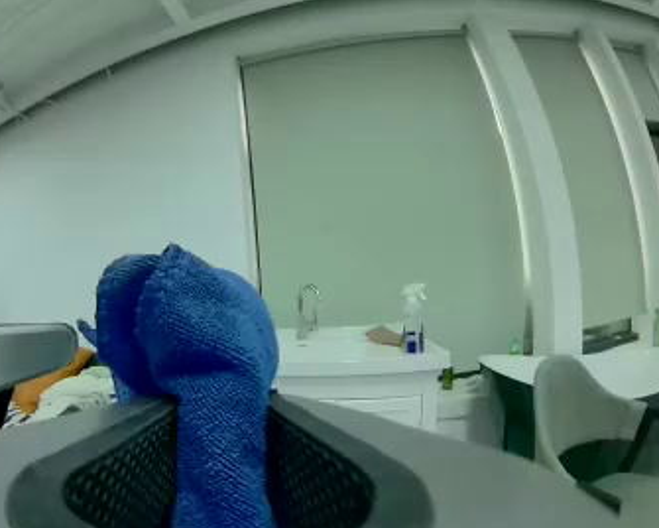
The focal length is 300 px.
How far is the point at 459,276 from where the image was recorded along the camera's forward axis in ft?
5.552

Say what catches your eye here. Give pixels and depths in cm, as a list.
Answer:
- blue terry cloth (197,465): 7.8 cm

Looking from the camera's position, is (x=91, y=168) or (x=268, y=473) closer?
(x=268, y=473)

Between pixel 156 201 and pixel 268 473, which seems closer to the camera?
pixel 268 473

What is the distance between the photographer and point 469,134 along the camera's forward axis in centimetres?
172.3

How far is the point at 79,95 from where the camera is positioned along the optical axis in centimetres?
151.9

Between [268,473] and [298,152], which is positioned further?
[298,152]

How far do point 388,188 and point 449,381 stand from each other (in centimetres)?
107.2

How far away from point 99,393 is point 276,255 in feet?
3.764

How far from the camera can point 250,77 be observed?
1.698 metres

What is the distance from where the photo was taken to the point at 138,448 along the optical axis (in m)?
0.061

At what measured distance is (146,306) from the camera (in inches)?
3.38

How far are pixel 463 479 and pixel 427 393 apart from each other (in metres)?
1.055

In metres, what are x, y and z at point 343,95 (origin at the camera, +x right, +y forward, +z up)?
(0.132, 1.705, 1.015)

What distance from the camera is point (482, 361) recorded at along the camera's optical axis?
4.066ft

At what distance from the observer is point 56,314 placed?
145.4 centimetres

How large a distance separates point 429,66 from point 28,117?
3250mm

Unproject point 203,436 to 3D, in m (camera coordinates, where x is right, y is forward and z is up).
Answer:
(-0.036, 0.081, -0.056)
